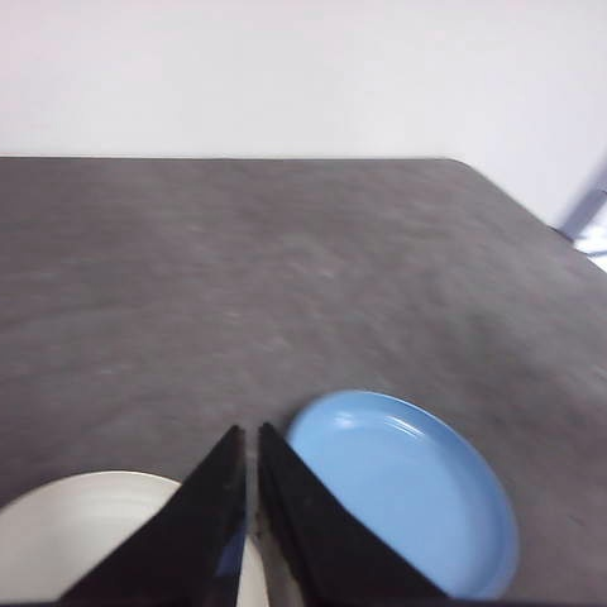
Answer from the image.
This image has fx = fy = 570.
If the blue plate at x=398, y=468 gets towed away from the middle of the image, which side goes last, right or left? left
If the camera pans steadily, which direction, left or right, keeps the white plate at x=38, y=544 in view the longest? left
